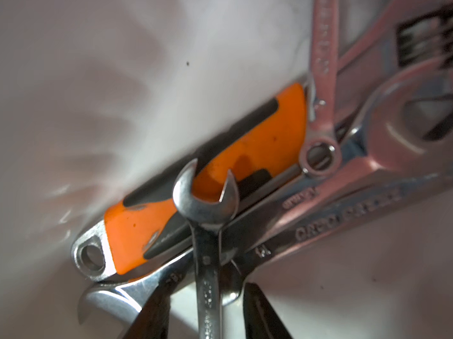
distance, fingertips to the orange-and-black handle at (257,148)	66 millimeters
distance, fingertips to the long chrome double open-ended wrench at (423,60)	113 millimeters
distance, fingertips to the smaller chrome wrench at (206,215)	40 millimeters
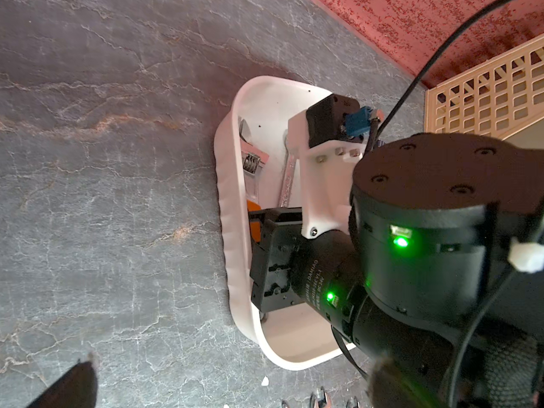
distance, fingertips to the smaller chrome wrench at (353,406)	347 millimeters
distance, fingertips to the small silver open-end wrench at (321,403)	301 millimeters
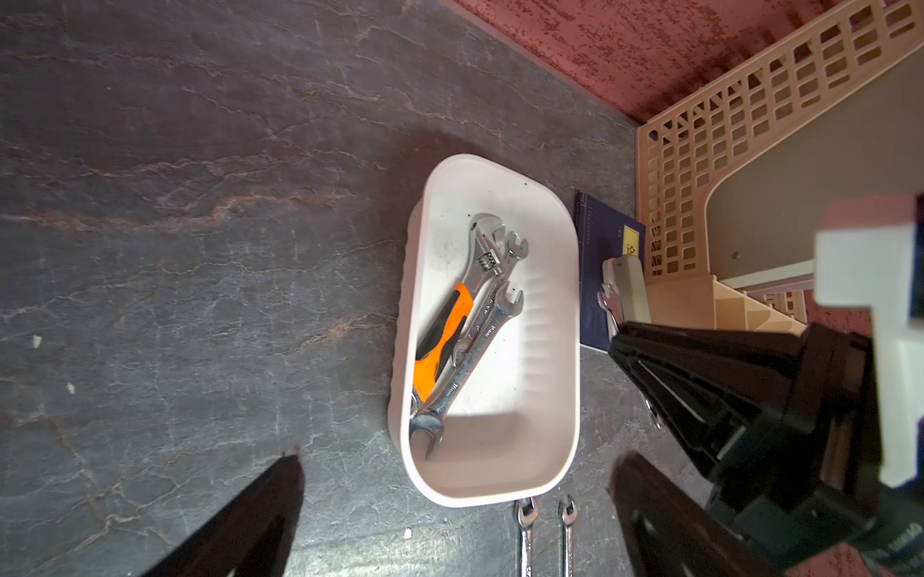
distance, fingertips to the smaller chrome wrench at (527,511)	283 millimeters
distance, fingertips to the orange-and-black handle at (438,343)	189 millimeters
